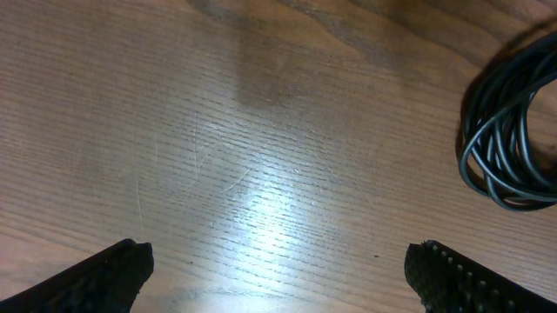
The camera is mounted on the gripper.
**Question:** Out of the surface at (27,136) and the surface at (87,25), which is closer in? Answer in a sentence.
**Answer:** Comparing the surface at (27,136) with the surface at (87,25), the nearer to the camera is the surface at (87,25).

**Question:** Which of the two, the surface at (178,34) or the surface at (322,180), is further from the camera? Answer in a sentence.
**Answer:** Between the surface at (178,34) and the surface at (322,180), the one lying at greater depth is the surface at (322,180).

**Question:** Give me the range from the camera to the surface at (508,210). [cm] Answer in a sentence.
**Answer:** The surface at (508,210) appears at a camera distance of 18.5 centimeters.

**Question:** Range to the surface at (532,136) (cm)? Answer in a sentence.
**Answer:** The surface at (532,136) has a depth from the camera of 16.5 centimeters.

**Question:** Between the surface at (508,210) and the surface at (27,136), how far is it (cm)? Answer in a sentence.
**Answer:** As the crow flies, the surface at (27,136) to the surface at (508,210) is 31.2 centimeters.

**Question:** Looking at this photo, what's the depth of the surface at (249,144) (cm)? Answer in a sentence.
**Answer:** By my estimate, the surface at (249,144) is 17.2 centimeters from the camera.

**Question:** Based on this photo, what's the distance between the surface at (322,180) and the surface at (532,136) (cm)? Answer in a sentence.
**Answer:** The 3D distance between the surface at (322,180) and the surface at (532,136) comes to 12.6 centimeters.

